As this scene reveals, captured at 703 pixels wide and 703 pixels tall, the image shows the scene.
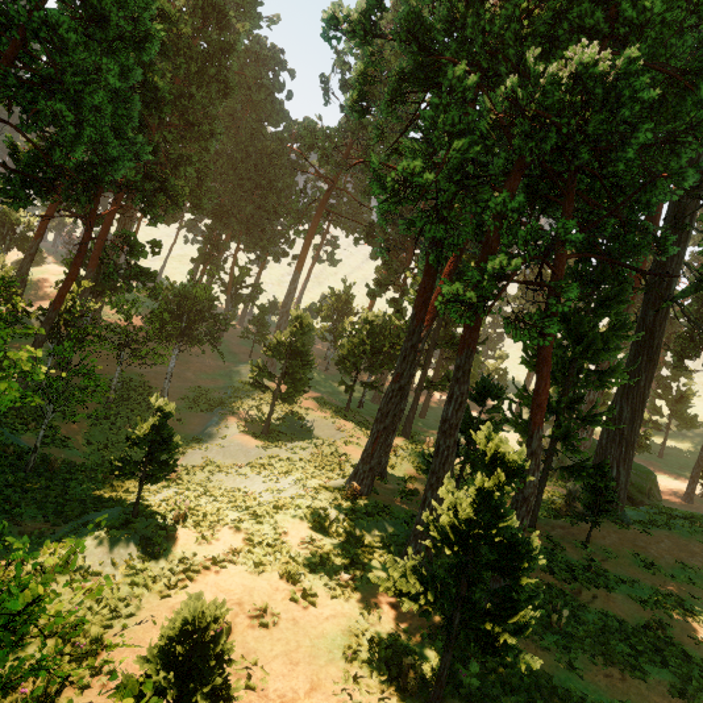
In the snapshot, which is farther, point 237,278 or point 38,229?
point 237,278

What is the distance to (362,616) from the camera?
1196 centimetres

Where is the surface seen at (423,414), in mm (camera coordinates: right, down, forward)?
(7681, 6437, 44772)

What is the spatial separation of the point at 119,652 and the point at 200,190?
32278 millimetres

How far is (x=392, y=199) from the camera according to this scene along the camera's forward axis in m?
13.3

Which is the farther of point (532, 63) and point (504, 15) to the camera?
point (504, 15)

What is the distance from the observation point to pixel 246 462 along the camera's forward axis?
78.7 feet

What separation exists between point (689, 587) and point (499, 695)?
12813 mm

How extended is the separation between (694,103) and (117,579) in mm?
20258

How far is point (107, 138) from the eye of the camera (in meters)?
15.0

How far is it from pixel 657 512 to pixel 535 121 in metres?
26.2

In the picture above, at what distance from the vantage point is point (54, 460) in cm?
1834

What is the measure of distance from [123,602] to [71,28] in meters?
17.1

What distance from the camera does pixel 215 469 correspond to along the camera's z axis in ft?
76.1

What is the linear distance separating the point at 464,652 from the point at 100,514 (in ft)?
37.1

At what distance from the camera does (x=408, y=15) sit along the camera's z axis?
1398 centimetres

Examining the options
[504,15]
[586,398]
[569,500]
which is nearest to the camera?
[504,15]

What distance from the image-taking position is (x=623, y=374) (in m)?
17.8

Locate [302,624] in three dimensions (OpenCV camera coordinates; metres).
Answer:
(-1.22, 6.90, 11.27)

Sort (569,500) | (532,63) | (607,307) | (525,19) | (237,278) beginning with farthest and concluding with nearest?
(237,278) → (569,500) → (607,307) → (525,19) → (532,63)

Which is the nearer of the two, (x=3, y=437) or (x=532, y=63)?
(x=532, y=63)

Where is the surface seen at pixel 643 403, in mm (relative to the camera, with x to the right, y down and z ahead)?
(15552, 2696, 22079)

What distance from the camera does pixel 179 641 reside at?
6.63m
